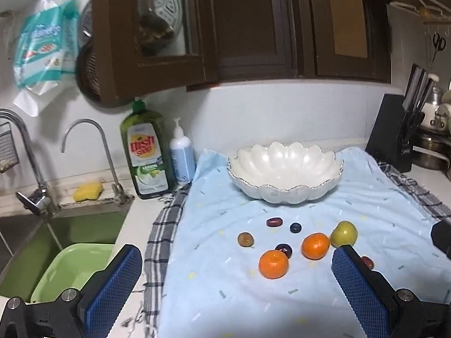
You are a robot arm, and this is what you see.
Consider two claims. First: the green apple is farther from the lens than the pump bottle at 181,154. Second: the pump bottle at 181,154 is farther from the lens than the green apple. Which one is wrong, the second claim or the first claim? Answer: The first claim
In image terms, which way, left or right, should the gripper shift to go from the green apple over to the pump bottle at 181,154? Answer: Left
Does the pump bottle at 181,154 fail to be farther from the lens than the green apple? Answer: No
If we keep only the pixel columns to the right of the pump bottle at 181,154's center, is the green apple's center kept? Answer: Yes
